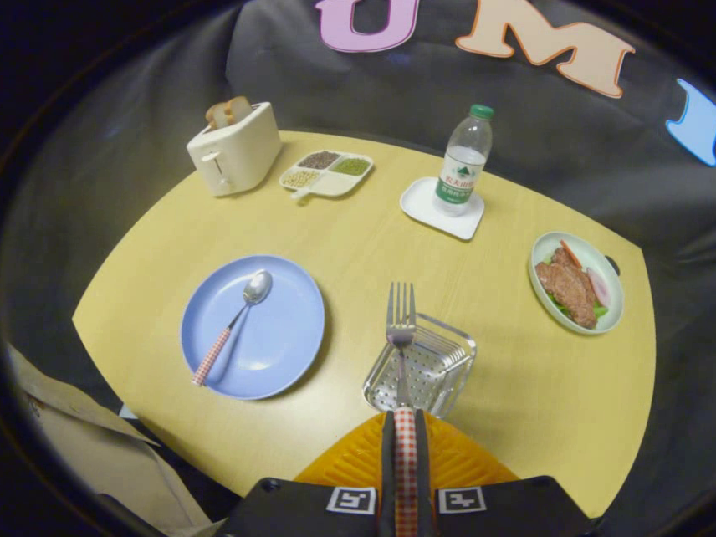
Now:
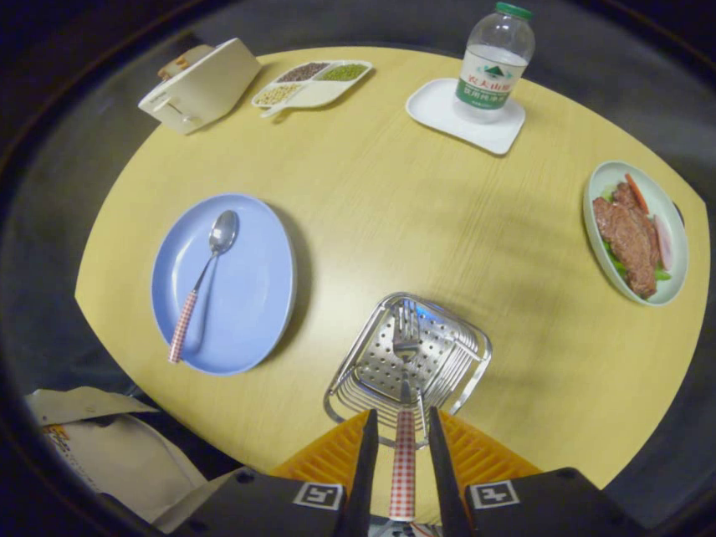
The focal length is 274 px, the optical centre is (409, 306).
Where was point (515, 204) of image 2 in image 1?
[479, 275]
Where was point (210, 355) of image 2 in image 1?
[232, 384]
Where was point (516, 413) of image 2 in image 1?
[504, 433]
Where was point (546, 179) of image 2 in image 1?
[500, 256]
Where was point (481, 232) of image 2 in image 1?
[456, 296]
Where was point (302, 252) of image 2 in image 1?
[327, 307]
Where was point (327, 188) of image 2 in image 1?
[343, 264]
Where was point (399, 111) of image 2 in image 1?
[395, 206]
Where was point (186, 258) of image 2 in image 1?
[218, 305]
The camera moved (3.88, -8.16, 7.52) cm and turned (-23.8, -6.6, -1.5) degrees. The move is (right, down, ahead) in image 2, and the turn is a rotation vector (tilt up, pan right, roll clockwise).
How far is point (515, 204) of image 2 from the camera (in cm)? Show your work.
Match in image 1: (479, 275)
Lens distortion: too large to triangulate
Depth ≈ 26.6 cm
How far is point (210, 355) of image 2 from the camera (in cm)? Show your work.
Match in image 1: (232, 384)
Lens distortion: too large to triangulate
Depth ≈ 25.0 cm
